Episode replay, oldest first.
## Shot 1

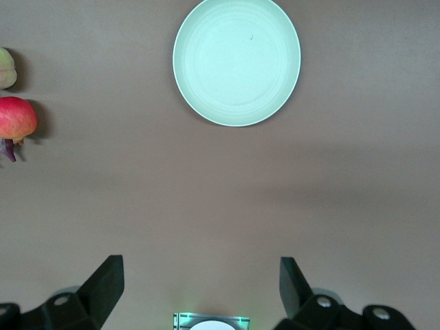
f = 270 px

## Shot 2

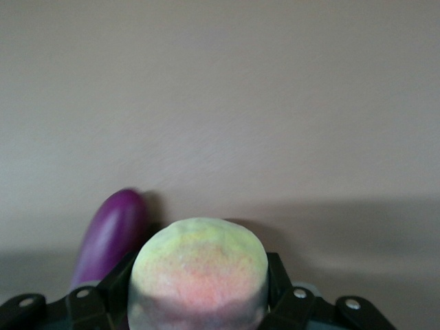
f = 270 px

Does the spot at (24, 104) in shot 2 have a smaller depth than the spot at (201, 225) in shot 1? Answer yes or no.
yes

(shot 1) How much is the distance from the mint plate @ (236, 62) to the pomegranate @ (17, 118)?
41.0cm

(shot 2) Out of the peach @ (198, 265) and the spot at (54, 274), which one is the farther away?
the spot at (54, 274)

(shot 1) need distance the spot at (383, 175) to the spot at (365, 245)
17.0cm

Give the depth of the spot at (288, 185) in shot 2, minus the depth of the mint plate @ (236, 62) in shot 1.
-31.8cm

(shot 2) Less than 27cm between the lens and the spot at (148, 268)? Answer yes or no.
yes

